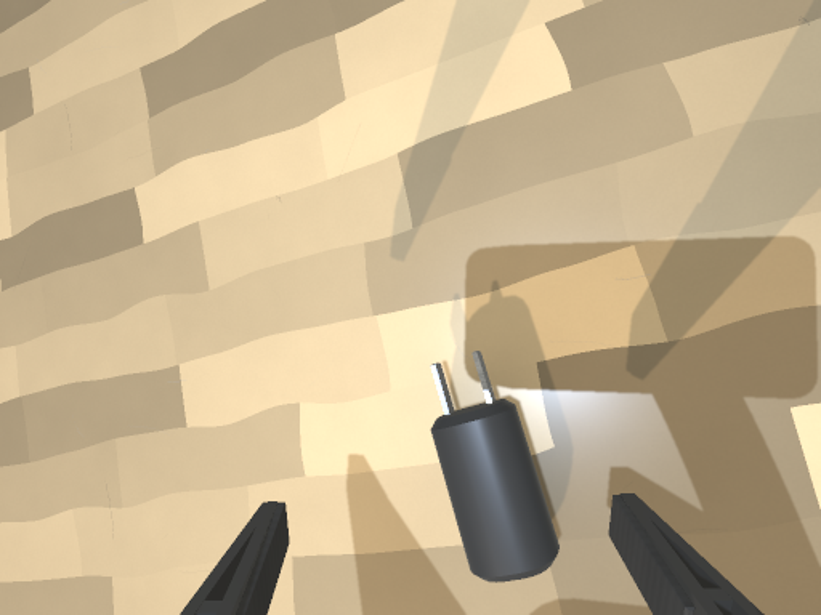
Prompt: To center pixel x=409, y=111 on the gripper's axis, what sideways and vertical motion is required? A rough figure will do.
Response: 1 centimeter to the left and 10 centimeters up, then it's aligned.

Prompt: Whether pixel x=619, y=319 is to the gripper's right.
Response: Yes

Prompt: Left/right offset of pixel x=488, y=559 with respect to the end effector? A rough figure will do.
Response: Best guess: 1 centimeter to the right.

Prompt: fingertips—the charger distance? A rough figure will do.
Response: 2 centimeters away.

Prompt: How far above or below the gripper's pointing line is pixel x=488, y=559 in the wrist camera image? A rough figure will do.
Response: Jog 2 centimeters down.

